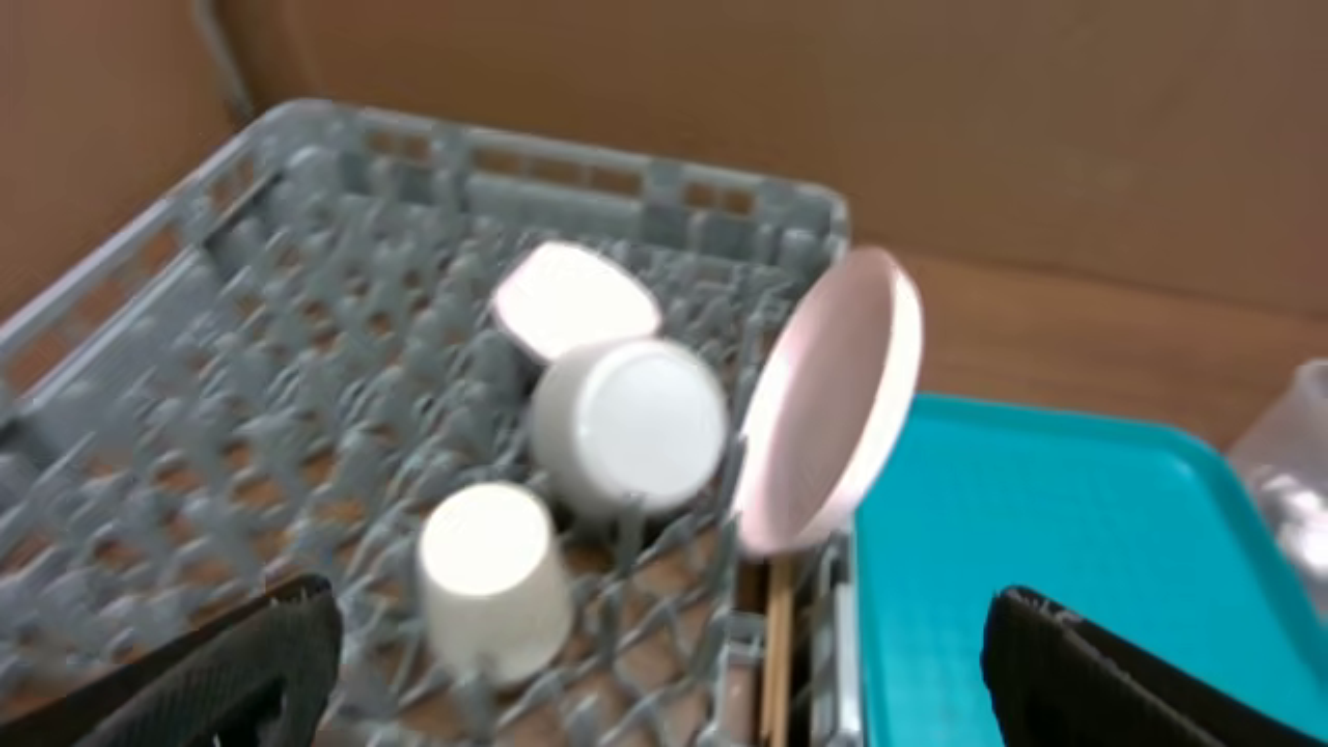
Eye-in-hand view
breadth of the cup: 0.07 metres
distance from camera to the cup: 0.29 metres
